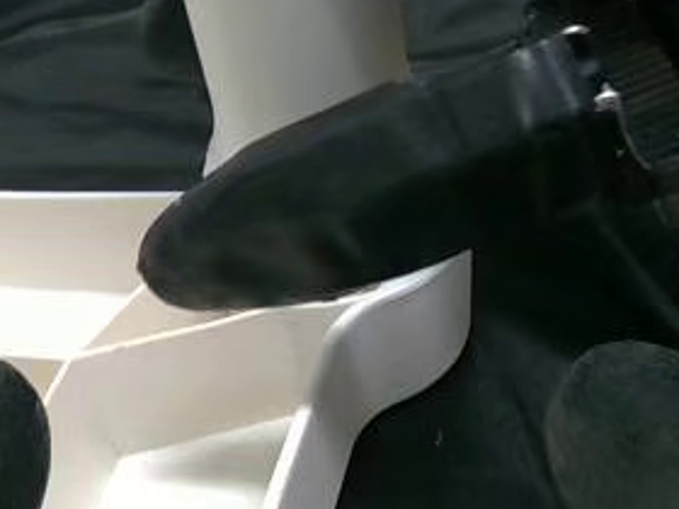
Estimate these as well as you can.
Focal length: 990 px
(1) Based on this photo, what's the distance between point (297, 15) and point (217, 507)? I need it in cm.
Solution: 8.9 cm
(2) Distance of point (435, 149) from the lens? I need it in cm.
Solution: 13.8 cm
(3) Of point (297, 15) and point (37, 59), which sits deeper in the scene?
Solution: point (37, 59)
